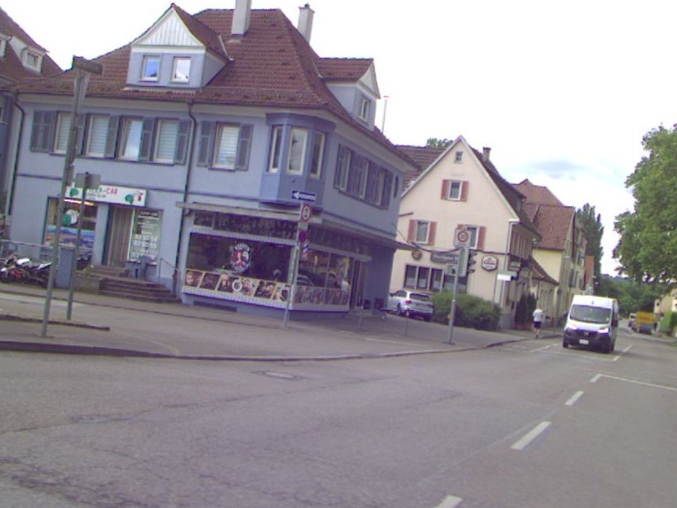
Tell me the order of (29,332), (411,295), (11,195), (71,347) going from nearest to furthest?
1. (71,347)
2. (29,332)
3. (11,195)
4. (411,295)

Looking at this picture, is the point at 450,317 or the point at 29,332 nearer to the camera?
the point at 29,332

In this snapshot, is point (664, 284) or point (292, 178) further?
point (664, 284)

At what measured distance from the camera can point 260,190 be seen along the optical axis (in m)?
29.5

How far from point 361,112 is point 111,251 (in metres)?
11.5

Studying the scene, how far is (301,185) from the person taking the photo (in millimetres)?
28851

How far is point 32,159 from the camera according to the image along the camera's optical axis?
3336cm

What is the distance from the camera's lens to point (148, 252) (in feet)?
103

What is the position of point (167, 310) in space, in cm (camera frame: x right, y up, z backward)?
(-565, -179, -2702)

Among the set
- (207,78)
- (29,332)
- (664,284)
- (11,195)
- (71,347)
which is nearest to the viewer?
(71,347)

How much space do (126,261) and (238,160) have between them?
22.0ft

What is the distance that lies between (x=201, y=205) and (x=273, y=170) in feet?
10.2

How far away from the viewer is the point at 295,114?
2876cm

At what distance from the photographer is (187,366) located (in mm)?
12733

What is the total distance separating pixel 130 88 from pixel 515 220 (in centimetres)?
2477

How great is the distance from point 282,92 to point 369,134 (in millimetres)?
4593

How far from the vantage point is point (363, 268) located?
3530 cm

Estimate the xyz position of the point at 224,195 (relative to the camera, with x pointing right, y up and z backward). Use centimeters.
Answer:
(-419, 203, -3000)

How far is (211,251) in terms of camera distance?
108ft

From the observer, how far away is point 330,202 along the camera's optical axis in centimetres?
3101

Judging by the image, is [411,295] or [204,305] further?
[411,295]

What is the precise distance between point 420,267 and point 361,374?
116 feet

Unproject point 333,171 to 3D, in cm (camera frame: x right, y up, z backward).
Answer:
(-19, 298, -3105)
